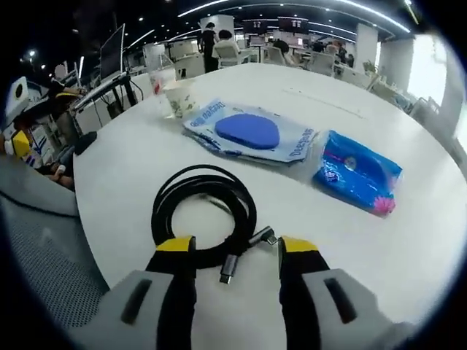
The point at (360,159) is 0.030 metres above the table.
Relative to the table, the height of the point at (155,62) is 0.138 metres.
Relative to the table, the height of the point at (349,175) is 0.015 metres.
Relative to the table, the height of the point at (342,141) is 0.045 metres.
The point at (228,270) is 0.016 metres above the table.
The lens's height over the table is 0.142 metres.
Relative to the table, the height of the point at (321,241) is 0.000 metres.
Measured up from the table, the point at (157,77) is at 0.104 metres.
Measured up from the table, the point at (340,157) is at 0.024 metres.
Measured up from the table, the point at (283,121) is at 0.015 metres.
